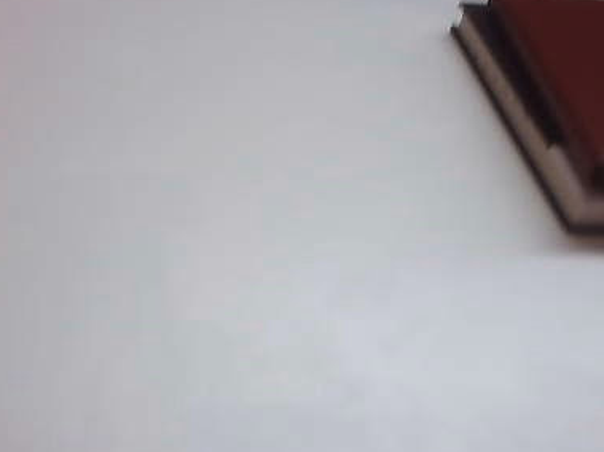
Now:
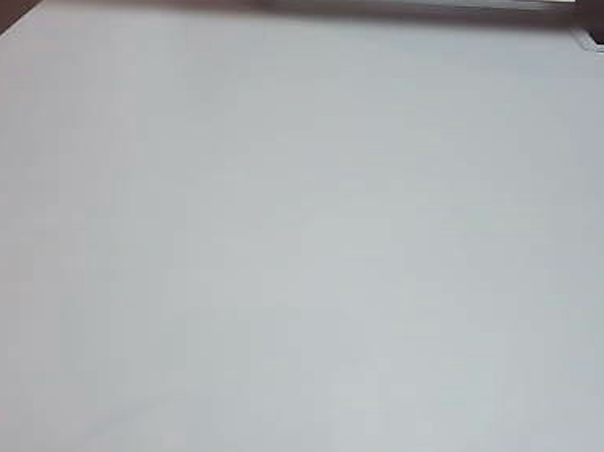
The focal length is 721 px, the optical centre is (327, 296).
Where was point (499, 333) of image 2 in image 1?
[222, 314]
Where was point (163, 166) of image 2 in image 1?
out of view
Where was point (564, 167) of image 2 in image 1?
[312, 113]
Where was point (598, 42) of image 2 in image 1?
out of view
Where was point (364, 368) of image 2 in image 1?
[73, 368]
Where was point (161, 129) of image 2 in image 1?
out of view
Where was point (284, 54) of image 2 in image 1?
out of view
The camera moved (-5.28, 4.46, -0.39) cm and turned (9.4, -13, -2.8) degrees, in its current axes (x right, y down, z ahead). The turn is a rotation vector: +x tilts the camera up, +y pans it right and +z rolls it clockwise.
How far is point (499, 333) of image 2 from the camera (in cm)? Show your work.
In image 1: (222, 314)
Lens distortion: small
Corrected for the turn = (222, 314) rotated by (-9.4, 13, 2.8) degrees = (383, 433)
Shift in x = 383 − 499 = -116 px
Pixels from centre = 383 − 327 = 56 px
Depth = (focal length × move right − pixels from centre × move ahead) / shift = (721 × (-5.28) − 56 × (-0.39)) / (-116) = (-3806.88 − (-21.84)) / (-116) = -3785.04 / (-116) = 32.6 cm
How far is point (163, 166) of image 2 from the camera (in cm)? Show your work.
In image 1: out of view, so can't triangulate
Depth by eye ≈ 44.4 cm
